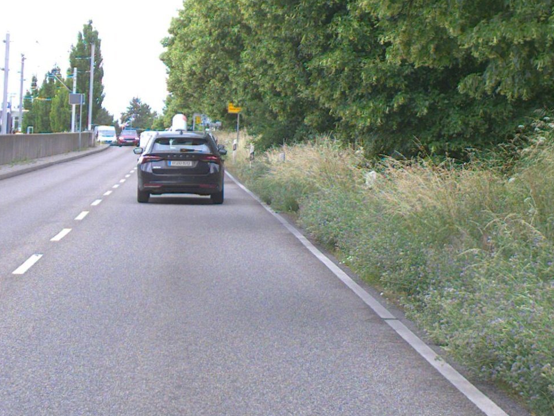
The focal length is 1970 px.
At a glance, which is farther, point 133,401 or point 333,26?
point 333,26

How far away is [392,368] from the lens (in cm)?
1286

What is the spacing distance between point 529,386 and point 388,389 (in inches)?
44.6

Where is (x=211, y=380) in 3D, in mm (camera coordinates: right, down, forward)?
(-404, 1045, 12095)

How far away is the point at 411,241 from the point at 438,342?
5116 millimetres

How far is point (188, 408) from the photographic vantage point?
10932 millimetres

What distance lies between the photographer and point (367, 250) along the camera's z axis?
22.0 metres

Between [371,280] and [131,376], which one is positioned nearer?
[131,376]

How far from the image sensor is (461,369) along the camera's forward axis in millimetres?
12888

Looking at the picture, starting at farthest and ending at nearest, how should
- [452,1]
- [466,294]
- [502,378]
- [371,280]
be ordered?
[371,280], [452,1], [466,294], [502,378]

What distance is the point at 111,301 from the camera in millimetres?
17269

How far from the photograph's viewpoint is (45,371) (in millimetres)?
12273

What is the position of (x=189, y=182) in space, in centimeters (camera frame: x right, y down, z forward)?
(-172, -49, 3858)

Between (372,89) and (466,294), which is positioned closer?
(466,294)

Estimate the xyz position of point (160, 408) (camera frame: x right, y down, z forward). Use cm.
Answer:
(-65, 110, 1090)

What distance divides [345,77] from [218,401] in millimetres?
19823

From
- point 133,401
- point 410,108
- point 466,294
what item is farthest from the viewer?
point 410,108

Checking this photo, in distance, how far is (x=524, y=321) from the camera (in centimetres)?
1147

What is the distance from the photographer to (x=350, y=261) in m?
23.5

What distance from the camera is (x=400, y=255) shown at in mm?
18962

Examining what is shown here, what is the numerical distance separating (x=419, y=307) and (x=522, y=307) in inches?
190

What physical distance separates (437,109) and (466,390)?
694 inches

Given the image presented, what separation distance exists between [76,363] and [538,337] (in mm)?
3494
